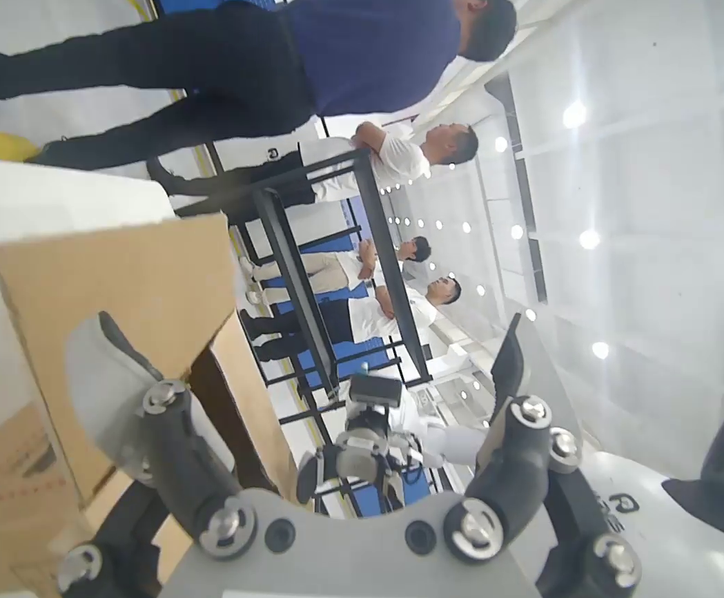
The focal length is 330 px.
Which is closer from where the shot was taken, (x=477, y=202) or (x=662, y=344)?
(x=662, y=344)

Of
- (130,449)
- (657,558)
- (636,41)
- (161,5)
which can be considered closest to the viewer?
(130,449)

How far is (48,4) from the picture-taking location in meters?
1.242

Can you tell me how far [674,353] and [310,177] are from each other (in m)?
5.554

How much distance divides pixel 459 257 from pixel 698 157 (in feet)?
12.359

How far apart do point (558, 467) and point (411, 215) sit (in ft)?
22.113

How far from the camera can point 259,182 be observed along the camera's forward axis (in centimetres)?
95.6

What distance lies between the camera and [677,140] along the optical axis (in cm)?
376.6

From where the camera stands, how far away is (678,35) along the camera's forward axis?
334.1 centimetres

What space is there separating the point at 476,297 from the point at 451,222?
1590 millimetres

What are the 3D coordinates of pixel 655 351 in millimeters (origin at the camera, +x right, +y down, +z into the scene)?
(4170, 737, 4594)

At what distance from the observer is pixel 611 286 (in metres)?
4.967

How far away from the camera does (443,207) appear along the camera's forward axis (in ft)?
21.397

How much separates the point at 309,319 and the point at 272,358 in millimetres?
1386

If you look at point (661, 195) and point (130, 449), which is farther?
point (661, 195)

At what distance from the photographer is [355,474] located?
0.422 m

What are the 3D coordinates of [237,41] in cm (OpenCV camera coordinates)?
(-32.5, -67.0, 82.8)

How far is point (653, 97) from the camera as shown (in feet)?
12.372

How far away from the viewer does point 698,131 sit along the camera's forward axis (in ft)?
11.714

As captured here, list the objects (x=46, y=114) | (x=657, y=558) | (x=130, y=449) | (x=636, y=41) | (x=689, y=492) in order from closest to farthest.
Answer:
(x=130, y=449)
(x=657, y=558)
(x=689, y=492)
(x=46, y=114)
(x=636, y=41)

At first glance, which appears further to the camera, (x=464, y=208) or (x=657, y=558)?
(x=464, y=208)

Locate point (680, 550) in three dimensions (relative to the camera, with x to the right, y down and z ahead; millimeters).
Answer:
(380, 298, 358)

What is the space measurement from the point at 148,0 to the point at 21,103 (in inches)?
87.62
